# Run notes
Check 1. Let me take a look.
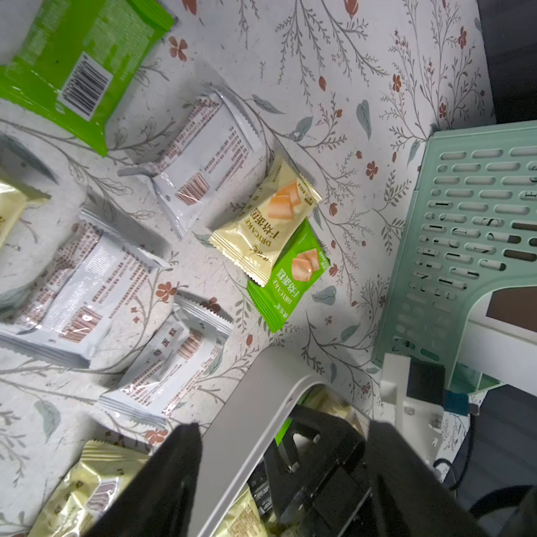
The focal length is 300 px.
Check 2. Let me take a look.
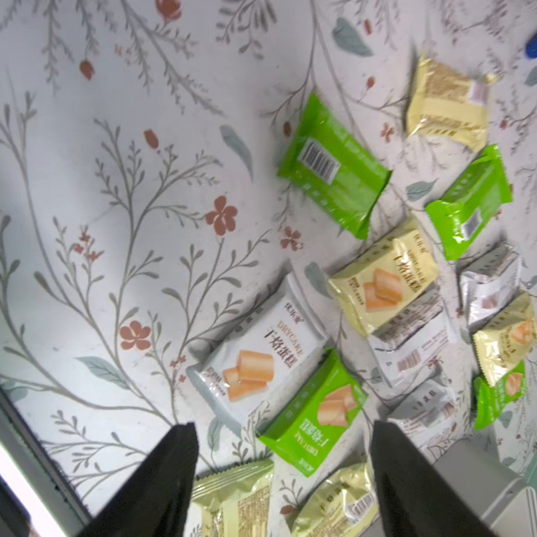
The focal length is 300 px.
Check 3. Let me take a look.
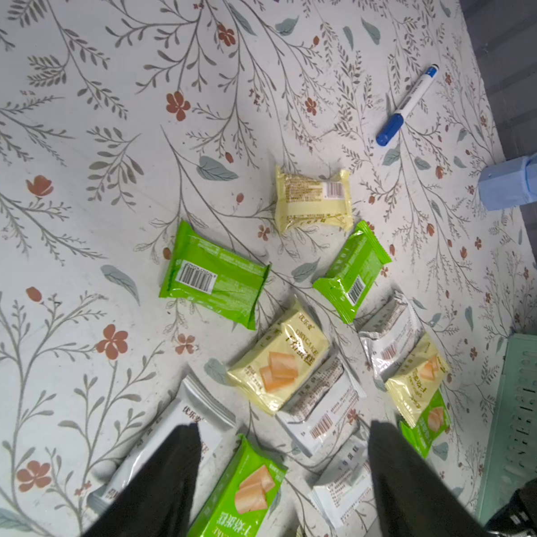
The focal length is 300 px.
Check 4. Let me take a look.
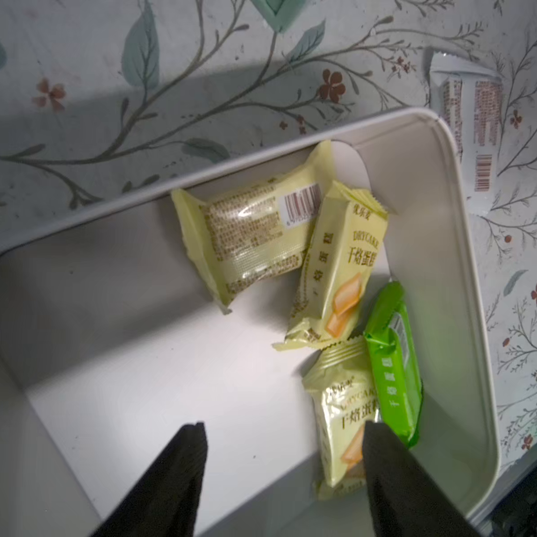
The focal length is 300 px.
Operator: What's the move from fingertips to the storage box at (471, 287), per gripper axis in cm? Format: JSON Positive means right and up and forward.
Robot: {"right_cm": 8.7, "up_cm": 1.9, "forward_cm": 5.5}
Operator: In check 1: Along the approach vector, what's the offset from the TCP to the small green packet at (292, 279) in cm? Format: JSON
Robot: {"estimate_cm": 15.7}
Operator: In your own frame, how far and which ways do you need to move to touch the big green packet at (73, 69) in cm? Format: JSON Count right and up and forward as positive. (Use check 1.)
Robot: {"right_cm": -9.8, "up_cm": 10.3, "forward_cm": 10.6}
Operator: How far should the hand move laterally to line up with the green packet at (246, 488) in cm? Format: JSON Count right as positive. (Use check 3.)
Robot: {"right_cm": -2.4}
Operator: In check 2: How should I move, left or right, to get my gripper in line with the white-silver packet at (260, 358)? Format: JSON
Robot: {"estimate": "left"}
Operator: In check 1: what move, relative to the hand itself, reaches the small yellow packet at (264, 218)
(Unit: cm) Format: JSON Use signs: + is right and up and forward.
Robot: {"right_cm": -1.1, "up_cm": 1.9, "forward_cm": 14.9}
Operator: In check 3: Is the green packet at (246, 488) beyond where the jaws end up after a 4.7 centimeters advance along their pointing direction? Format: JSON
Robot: {"estimate": true}
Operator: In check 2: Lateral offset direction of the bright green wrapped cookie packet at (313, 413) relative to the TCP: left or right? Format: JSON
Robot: {"estimate": "right"}
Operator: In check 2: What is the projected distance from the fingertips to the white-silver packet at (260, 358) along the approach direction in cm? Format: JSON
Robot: {"estimate_cm": 7.8}
